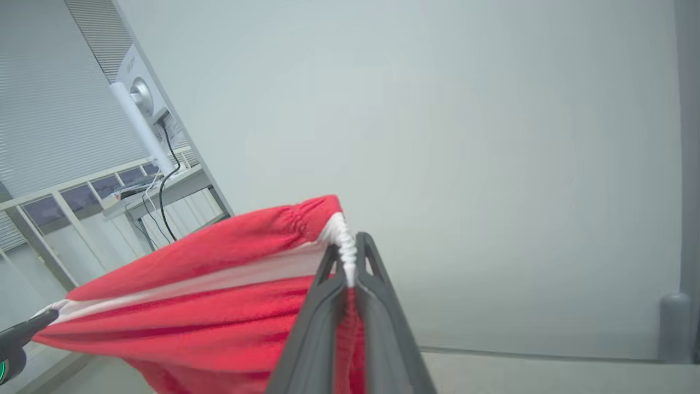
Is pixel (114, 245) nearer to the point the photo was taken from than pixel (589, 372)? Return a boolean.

false

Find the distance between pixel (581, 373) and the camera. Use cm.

The camera sees pixel (581, 373) at a depth of 25.8 cm.

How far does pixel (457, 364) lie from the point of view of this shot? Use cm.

Relative to the camera, pixel (457, 364) sits at a depth of 32.6 cm.

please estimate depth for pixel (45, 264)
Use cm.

Seen from the camera, pixel (45, 264) lies at a depth of 151.2 cm.

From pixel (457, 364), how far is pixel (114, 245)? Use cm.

The estimated distance from pixel (114, 245) to pixel (457, 364) is 228.6 cm.

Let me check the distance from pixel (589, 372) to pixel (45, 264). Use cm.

A straight line from pixel (589, 372) to pixel (45, 264) would be 239.5 cm long.

